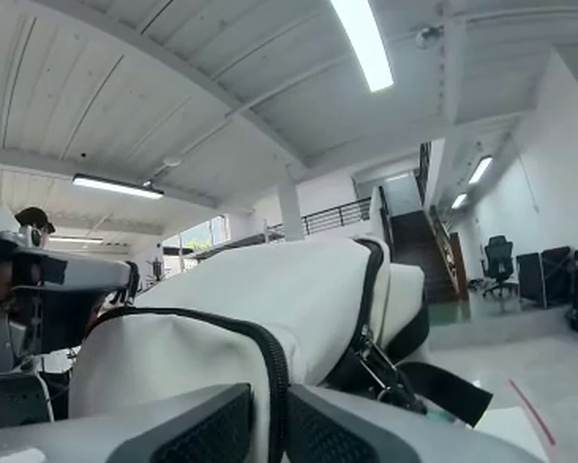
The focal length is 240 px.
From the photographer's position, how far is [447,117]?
259.4cm

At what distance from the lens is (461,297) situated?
12.191ft

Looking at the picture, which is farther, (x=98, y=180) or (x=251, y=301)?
(x=98, y=180)

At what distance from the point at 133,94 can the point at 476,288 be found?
5992 millimetres

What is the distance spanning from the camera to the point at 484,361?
1838 millimetres

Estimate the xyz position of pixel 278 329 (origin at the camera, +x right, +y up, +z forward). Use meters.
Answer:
(-0.005, -0.053, 0.121)

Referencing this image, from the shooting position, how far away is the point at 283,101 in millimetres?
2362

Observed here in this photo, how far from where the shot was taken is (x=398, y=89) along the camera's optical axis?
232.5 cm

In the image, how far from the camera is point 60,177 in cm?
215.8

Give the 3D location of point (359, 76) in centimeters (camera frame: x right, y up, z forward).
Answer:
(68.3, 151.0, 213.6)

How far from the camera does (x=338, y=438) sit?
0.06 meters

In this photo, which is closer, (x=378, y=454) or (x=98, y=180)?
(x=378, y=454)

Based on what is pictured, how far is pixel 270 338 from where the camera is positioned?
10.8cm

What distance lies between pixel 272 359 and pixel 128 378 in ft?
0.34

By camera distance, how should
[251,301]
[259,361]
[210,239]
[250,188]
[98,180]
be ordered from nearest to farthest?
[259,361]
[251,301]
[98,180]
[250,188]
[210,239]

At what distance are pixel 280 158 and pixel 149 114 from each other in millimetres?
1824

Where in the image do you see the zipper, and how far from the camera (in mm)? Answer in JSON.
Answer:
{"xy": [209, 319], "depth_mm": 125}

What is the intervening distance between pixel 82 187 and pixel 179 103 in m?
2.09
